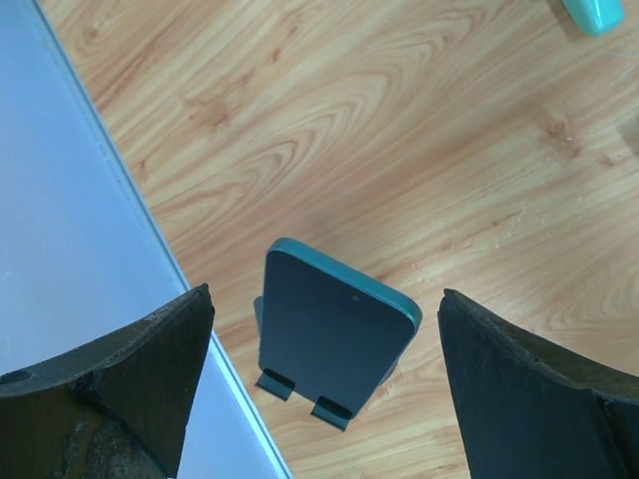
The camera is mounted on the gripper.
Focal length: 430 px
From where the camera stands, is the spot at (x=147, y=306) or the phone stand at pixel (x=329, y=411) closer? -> the phone stand at pixel (x=329, y=411)
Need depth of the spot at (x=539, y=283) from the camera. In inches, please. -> 11.6 inches
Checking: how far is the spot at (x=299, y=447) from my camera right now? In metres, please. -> 0.394 metres
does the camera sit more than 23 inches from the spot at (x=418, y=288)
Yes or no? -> no
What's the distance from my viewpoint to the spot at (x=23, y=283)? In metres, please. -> 0.334 metres
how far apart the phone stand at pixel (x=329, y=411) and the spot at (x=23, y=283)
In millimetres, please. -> 254 millimetres
